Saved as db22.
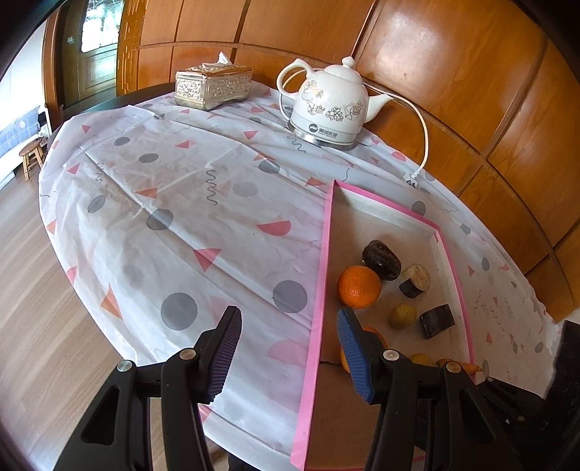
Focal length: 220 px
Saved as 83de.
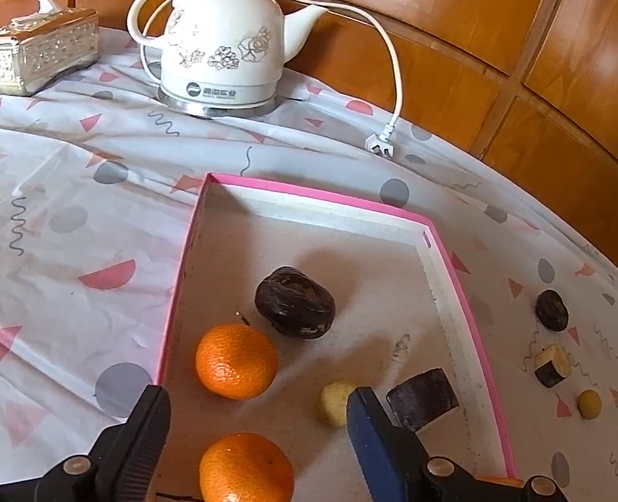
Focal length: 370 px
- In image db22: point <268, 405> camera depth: 13.3 centimeters
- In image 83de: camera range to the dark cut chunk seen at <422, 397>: 17.4 centimeters
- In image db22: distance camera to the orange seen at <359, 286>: 17.3 centimeters
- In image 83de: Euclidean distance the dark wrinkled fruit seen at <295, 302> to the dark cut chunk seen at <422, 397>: 8.4 centimeters
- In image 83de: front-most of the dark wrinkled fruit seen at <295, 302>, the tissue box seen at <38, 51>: The dark wrinkled fruit
